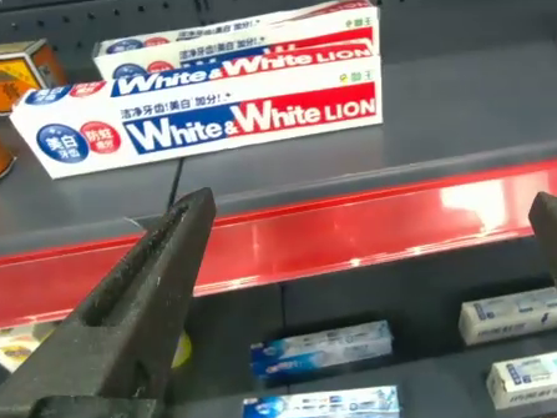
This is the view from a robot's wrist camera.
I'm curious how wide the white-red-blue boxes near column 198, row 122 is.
It measures about 5.0 cm.

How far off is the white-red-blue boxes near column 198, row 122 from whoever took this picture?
Around 24.4 cm.

